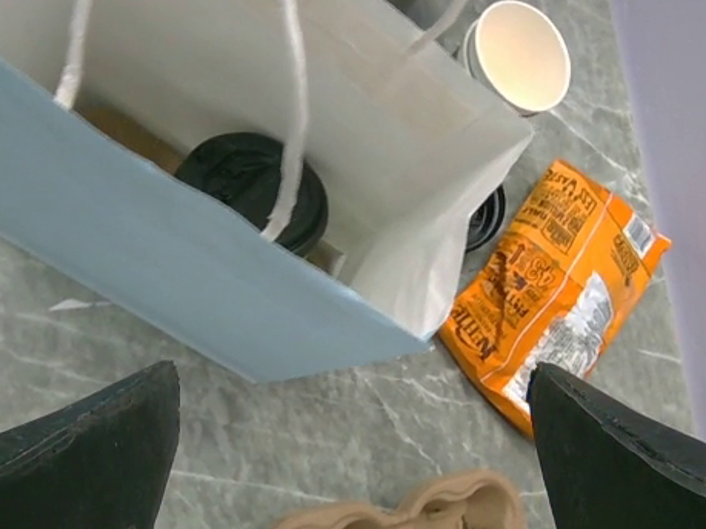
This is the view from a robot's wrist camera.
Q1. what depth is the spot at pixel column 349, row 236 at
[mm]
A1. About 432 mm.

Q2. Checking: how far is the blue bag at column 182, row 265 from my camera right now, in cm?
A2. About 27.7 cm.

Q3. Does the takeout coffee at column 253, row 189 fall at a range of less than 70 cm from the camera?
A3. Yes.

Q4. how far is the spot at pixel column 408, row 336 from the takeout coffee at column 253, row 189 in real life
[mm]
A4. About 164 mm.

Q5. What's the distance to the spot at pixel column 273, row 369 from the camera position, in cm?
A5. About 38.2 cm.

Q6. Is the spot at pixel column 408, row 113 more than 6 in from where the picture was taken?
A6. Yes.

